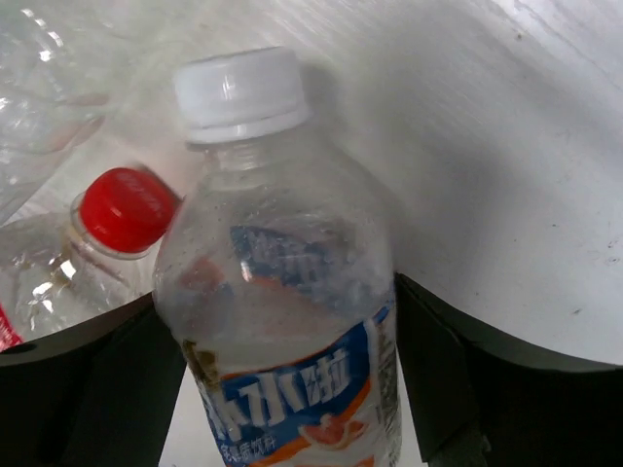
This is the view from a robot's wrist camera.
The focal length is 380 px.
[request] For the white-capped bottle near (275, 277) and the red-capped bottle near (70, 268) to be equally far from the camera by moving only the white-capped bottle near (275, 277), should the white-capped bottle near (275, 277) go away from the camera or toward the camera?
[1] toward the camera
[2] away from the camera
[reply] [2] away from the camera
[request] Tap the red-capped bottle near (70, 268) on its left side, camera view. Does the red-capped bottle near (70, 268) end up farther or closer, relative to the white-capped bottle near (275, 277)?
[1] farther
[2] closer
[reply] [2] closer
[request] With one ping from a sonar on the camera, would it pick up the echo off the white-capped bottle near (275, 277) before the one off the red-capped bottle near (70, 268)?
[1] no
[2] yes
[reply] [2] yes
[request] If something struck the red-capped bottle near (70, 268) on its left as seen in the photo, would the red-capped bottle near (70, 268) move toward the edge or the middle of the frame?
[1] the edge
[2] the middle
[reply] [2] the middle
